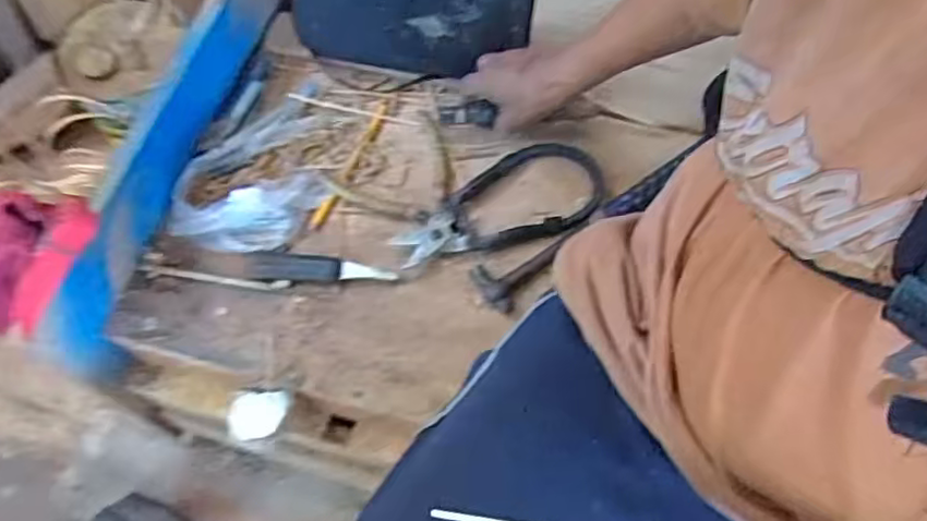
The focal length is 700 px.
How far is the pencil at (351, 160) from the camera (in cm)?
69.8
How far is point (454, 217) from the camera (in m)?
0.666
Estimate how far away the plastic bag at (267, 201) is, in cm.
67.7
